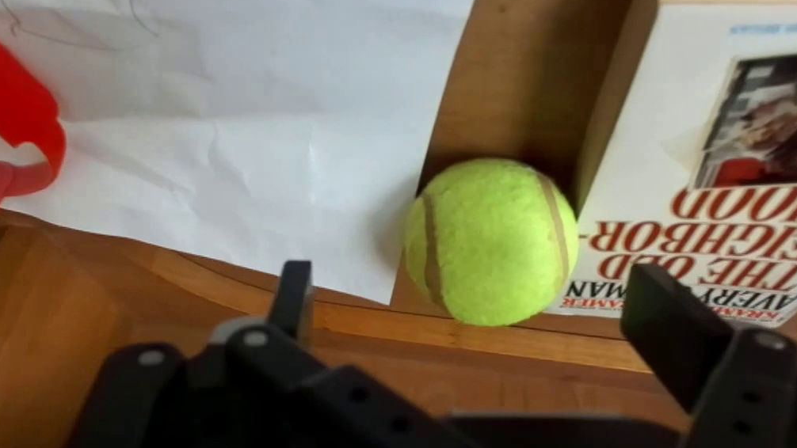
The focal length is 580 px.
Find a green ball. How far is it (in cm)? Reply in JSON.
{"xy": [491, 226], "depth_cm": 19.5}
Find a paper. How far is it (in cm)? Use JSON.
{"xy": [238, 52], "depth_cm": 18.8}
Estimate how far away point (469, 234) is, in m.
0.20
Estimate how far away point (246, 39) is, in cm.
18.3
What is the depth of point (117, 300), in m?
0.38
